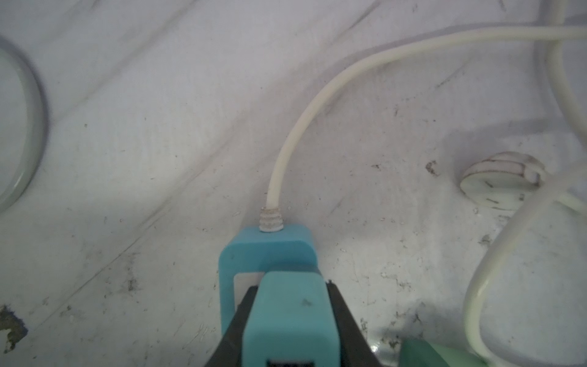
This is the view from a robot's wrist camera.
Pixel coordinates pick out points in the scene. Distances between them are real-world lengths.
If I drew a straight line from the spot at column 145, row 35 to the spot at column 114, row 95, how long would it be?
=> 4.6 centimeters.
What is the true 3D distance from the spot at column 346, row 257 to the spot at column 142, row 269?
=> 13.7 centimeters.
Checking: how far is the spot at column 142, row 269 from my camera right now?
=> 13.9 centimeters.
